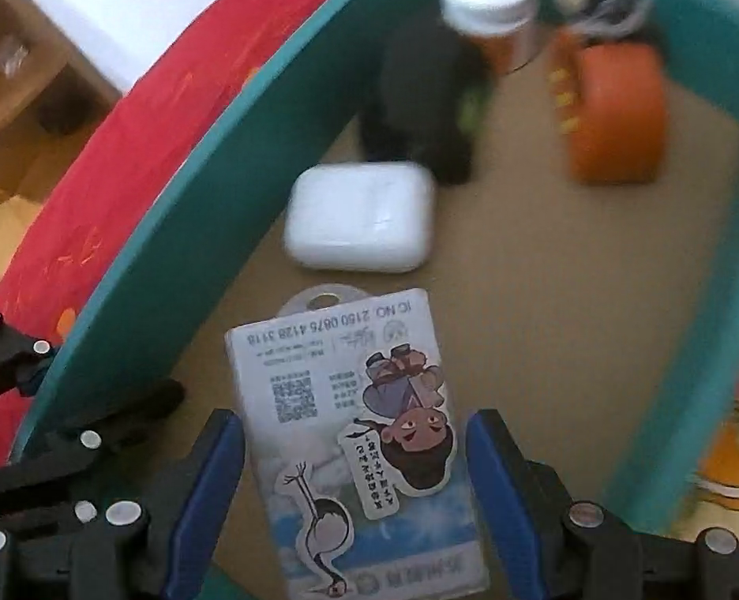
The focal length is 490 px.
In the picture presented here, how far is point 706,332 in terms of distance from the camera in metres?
0.125

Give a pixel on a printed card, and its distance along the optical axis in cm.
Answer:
(355, 459), 11.2 cm

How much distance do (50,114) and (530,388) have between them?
1.456 metres

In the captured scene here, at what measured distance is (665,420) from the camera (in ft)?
0.399

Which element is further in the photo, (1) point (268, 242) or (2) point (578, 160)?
(1) point (268, 242)

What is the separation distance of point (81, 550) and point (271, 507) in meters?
0.058

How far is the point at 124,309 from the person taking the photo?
0.510ft

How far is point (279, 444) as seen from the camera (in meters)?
0.114

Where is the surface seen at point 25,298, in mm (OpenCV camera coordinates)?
(-205, 0, 239)

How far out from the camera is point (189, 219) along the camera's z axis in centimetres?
16.1

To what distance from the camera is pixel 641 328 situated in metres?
0.157

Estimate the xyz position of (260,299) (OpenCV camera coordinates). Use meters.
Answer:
(-0.044, 0.000, 0.193)

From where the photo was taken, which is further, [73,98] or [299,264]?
[73,98]

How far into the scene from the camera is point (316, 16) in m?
0.166

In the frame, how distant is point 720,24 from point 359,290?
191mm

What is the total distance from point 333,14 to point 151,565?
183mm

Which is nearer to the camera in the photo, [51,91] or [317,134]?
[317,134]

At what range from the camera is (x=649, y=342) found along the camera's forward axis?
6.09 inches
